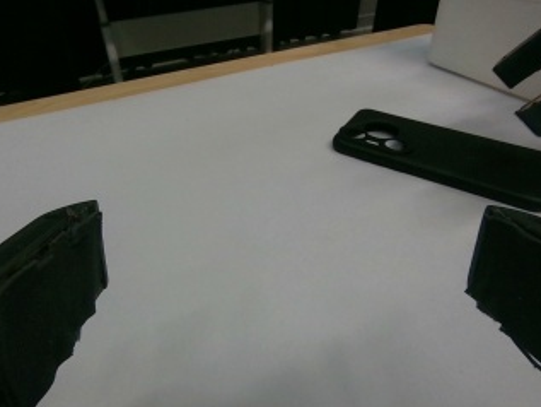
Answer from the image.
The spot at [62, 118] is how far from the camera in m? Reply in plain English.
=> The depth is 0.362m.
The spot at [299, 188] is how far from the camera in m? Reply in plain English.
=> The depth is 0.281m.
The spot at [350, 81] is how far from the camera in m? Reply in plain English.
=> The depth is 0.442m.
The spot at [159, 112] is how far from the camera in m? Reply in plain English.
=> The depth is 0.376m.
The spot at [282, 158] is how far from the camera in m? Reply in plain English.
=> The depth is 0.314m.
The spot at [111, 147] is how far from the camera in m? Reply in plain English.
=> The depth is 0.322m.
